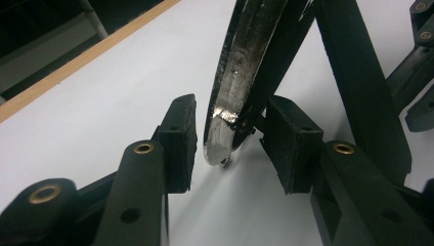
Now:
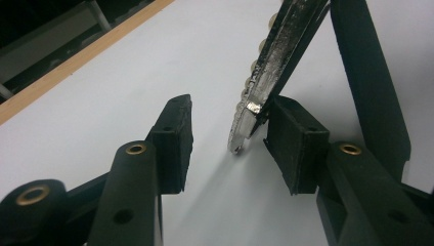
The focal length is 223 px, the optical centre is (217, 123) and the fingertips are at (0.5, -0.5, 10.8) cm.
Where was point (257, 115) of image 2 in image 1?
[232, 125]
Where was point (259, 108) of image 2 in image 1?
[234, 117]
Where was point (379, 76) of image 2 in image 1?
[372, 80]
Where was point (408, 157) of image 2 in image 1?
[409, 169]
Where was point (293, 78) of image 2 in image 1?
[285, 84]
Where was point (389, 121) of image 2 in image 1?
[386, 129]
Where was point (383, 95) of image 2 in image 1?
[377, 101]
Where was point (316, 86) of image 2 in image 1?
[310, 93]
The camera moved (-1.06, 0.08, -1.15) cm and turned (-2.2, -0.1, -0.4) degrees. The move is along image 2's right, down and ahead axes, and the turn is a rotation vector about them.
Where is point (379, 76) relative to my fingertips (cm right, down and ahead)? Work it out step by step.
Same point in image 1: (372, 80)
Lens distortion: small
With the camera's turn undone = (372, 80) rotated by (2.2, 0.1, 0.4) degrees = (374, 72)
Disparity in x = 374 - 379 = -5 px, too small to triangulate
Depth ≈ 11.4 cm
Right of the camera = (x - centre x) × depth / focal length = (379 - 217) × 11.4 / 223 = 8.3 cm
Down from the camera = (y - centre y) × depth / focal length = (76 - 123) × 11.4 / 223 = -2.4 cm
Offset = (right, down, depth) - fingertips = (8.3, -2.4, 11.4) - (0.5, -0.5, 10.8) = (7.8, -1.9, 0.6) cm
Between the fingers? no
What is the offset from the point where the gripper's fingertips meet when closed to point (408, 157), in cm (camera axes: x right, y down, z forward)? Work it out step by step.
Same point in image 1: (409, 169)
Lens distortion: small
With the camera's turn undone = (409, 169) rotated by (2.2, 0.1, 0.4) degrees = (408, 162)
Disparity in y = 162 - 157 = 5 px, too small to triangulate
Depth ≈ 14.6 cm
Right of the camera ≈ 12.7 cm
Down from the camera ≈ 2.3 cm
Offset = (right, down, depth) - fingertips = (12.7, 2.3, 14.6) - (0.5, -0.5, 10.8) = (12.2, 2.8, 3.8) cm
Between the fingers? no
